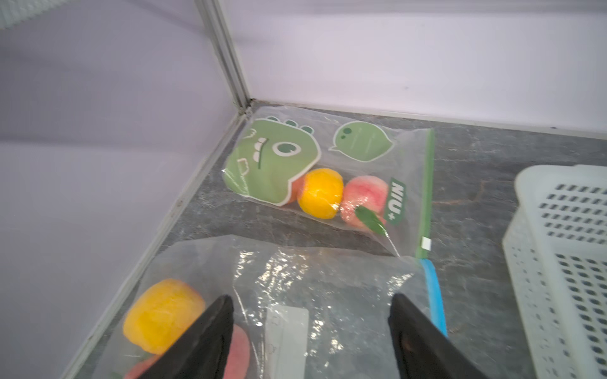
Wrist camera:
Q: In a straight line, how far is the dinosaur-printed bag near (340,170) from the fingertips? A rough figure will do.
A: 243 mm
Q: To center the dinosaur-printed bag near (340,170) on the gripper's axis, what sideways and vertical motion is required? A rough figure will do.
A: right: 51 mm, down: 37 mm
